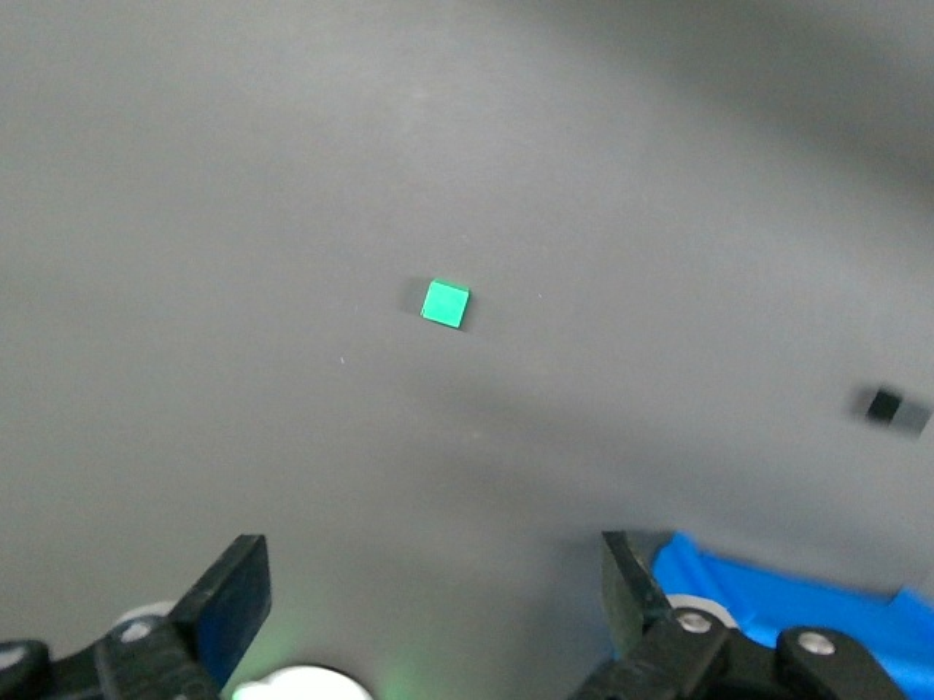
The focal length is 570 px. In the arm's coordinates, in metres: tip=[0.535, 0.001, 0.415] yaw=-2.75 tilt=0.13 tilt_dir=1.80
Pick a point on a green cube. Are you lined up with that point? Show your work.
Green cube: at (445, 299)
Where the gripper would land: (469, 329)
Gap right in the image ≈ -0.021 m
Gap up in the image ≈ 0.033 m
Image right, in the arm's axes = (cos(yaw), sin(yaw)) = (cos(-2.75), sin(-2.75)) = (-0.924, -0.382)
Image up, in the arm's axes = (-sin(yaw), cos(yaw)) = (0.382, -0.924)
Move = gap right × image right + gap up × image up = -0.021 × (-0.924, -0.382) + 0.033 × (0.382, -0.924) = (0.032, -0.022) m
Target = tip + move = (0.535, 0.001) + (0.032, -0.022) = (0.567, -0.021) m
Distance to move = √(0.032² + (-0.022)²) = 0.039 m
Lined up (within 0.02 m)? 0.039 ≥ 0.02, so no
